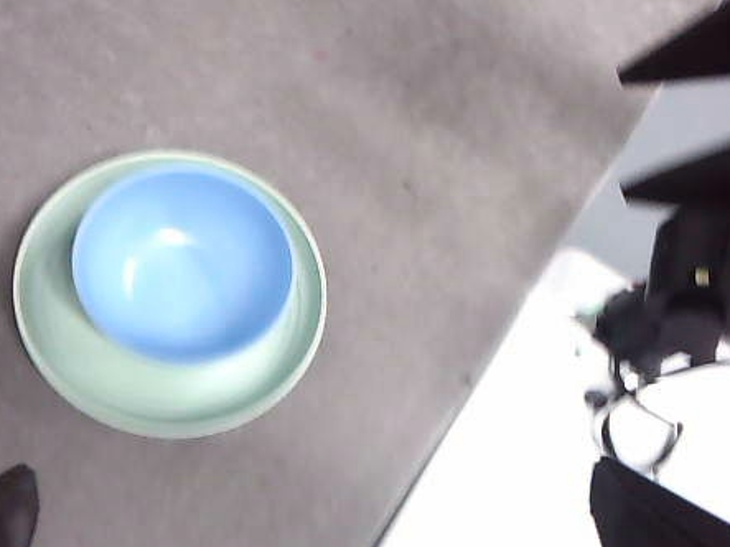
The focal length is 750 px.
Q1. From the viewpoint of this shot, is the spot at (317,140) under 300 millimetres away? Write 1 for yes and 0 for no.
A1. 0

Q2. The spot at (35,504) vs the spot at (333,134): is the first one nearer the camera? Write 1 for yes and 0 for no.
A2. 1

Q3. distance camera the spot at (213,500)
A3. 460 millimetres

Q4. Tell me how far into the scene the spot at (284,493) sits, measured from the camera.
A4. 474 millimetres

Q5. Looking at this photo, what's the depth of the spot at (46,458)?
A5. 440 millimetres

